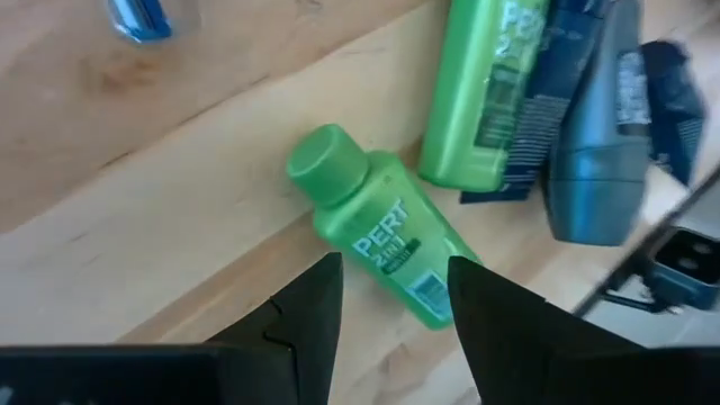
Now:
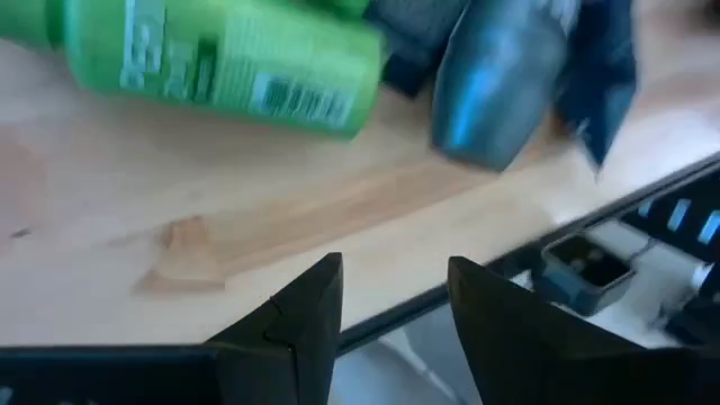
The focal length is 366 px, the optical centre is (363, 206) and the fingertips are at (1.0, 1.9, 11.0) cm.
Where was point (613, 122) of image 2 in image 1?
[690, 147]
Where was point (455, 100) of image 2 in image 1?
[569, 207]
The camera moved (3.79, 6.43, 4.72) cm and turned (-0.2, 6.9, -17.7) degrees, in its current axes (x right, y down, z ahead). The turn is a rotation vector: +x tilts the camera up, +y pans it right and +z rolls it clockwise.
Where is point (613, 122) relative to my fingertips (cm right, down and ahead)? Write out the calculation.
Same point in image 1: (690, 147)
Lens distortion: small
Corrected for the turn = (690, 147) rotated by (0.2, -6.9, 17.7) degrees = (621, 238)
Parallax in y = 238 - 122 = 116 px
Pixels from centre = 238 - 206 = 32 px
Depth = (focal length * move down - pixels from centre * move ahead) / parallax = (366 * 6.43 - 32 * 4.72) / 116 = (2353.38 - 151.04) / 116 = 2202.34 / 116 = 19.0 cm
Right of the camera ≈ 13.2 cm
Down from the camera ≈ -4.4 cm
From the fingertips = (right, down, depth) - fingertips = (13.2, -4.4, 19.0) - (1.0, 1.9, 11.0) = (12.2, -6.3, 8.0) cm
Would closing now pinch that exact spot? no
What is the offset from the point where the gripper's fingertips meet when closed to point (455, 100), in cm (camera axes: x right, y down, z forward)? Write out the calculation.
Same point in image 1: (569, 207)
Lens distortion: small
Corrected for the turn = (569, 207) rotated by (0.2, -6.9, 17.7) degrees = (506, 258)
Parallax in y = 258 - 100 = 158 px
Pixels from centre = 258 - 206 = 52 px
Depth = (focal length * move down - pixels from centre * move ahead) / parallax = (366 * 6.43 - 52 * 4.72) / 158 = (2353.38 - 245.44) / 158 = 2107.94 / 158 = 13.3 cm
Right of the camera = (x - centre x) * depth / focal length = (455 - 363) * 13.3 / 366 = 3.3 cm
Down from the camera = (y - centre y) * depth / focal length = (100 - 206) * 13.3 / 366 = -3.9 cm
From the fingertips = (right, down, depth) - fingertips = (3.3, -3.9, 13.3) - (1.0, 1.9, 11.0) = (2.3, -5.8, 2.3) cm
Would closing now pinch that exact spot? no
